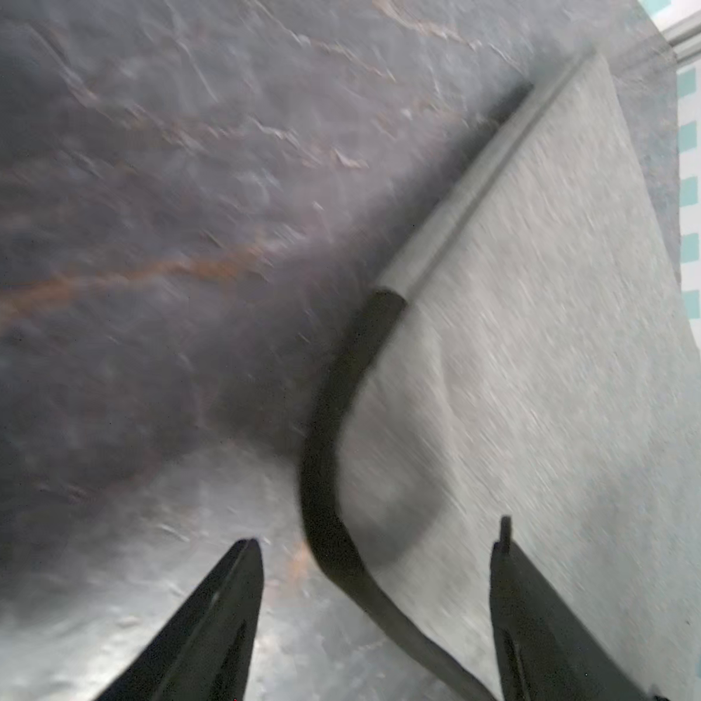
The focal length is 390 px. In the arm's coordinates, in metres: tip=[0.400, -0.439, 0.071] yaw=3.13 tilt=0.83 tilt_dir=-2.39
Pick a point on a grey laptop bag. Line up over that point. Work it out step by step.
Grey laptop bag: at (535, 364)
Going straight down, the gripper lands at: (275, 505)
Gap right in the picture ~ 0.094 m
Gap up in the picture ~ 0.046 m
Picture right, in the arm's axes = (cos(yaw), sin(yaw)) = (cos(3.13), sin(3.13)) = (-1.000, 0.012)
Picture up, in the arm's axes = (-sin(yaw), cos(yaw)) = (-0.012, -1.000)
Move = gap right * picture right + gap up * picture up = 0.094 * (-1.000, 0.012) + 0.046 * (-0.012, -1.000) = (-0.095, -0.045) m
New position = tip + move = (0.400, -0.439) + (-0.095, -0.045) = (0.305, -0.484) m
Length of the move = sqrt((-0.095)**2 + (-0.045)**2) = 0.105 m
Lined up to begin with (within 0.02 m)? 0.105 >= 0.02, so no
